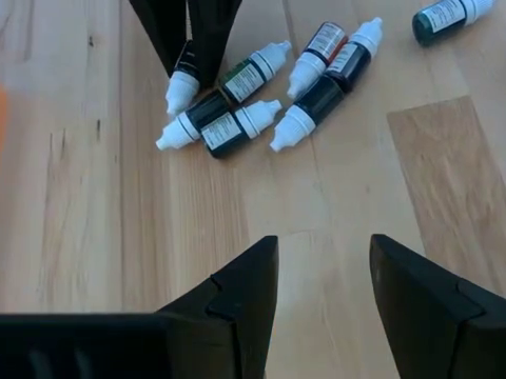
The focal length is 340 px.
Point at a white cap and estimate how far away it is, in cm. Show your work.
Position in the image: (296, 125)
Edges: (272, 148), (306, 114)
Apparent size = sqrt((306 - 272)^2 + (148 - 114)^2) = 48 px
True size ≈ 2.6 cm
Distance from the camera = focal length * true size / apparent size = 340 * 2.6 / 48 = 18.4 cm
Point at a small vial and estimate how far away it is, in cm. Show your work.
Position in the image: (329, 38)
Edges: (288, 96), (339, 25)
Apparent size = sqrt((339 - 288)^2 + (96 - 25)^2) = 87 px
True size ≈ 5.0 cm
Distance from the camera = focal length * true size / apparent size = 340 * 5.0 / 87 = 19.5 cm
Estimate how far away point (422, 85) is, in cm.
19.3
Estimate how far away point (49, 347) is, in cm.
3.5
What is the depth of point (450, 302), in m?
0.064
